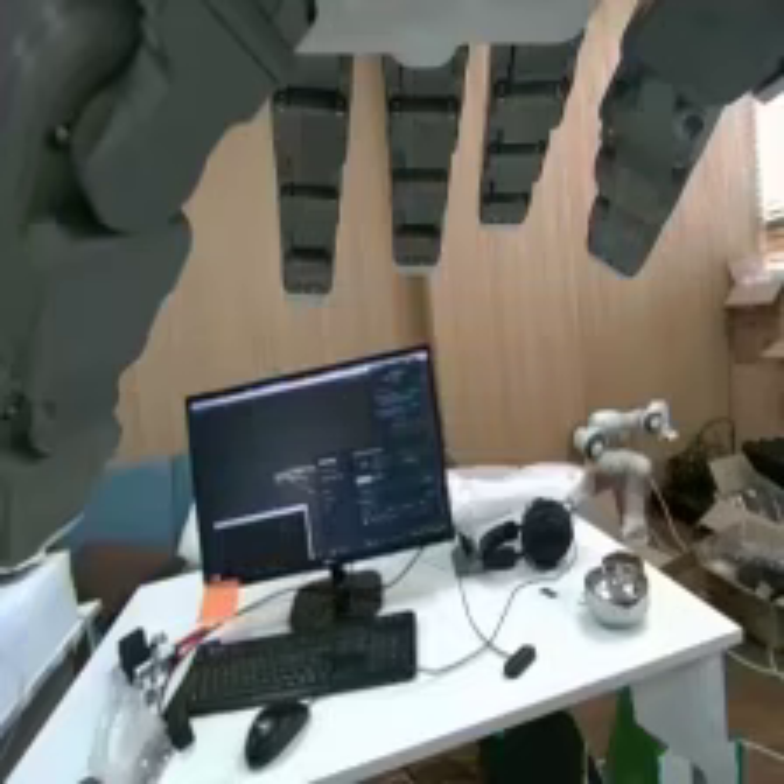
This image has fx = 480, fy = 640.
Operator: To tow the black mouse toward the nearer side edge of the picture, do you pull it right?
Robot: No.
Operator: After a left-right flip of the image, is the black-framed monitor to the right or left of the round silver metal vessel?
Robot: Right.
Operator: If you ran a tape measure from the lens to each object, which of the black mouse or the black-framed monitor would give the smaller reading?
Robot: The black mouse.
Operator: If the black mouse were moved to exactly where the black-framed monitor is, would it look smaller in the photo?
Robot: Yes.
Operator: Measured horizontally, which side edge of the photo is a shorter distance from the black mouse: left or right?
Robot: Left.
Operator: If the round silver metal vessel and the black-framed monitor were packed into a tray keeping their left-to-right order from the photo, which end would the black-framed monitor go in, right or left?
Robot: Left.
